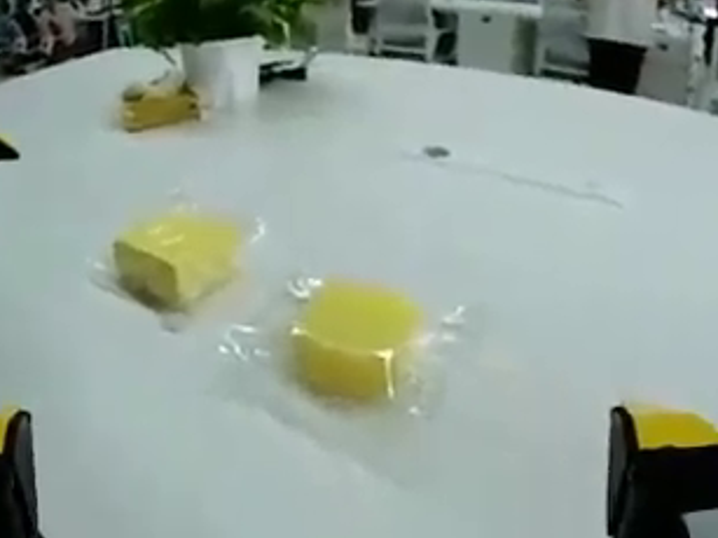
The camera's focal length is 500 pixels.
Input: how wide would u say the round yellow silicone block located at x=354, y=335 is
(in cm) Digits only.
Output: 7.2
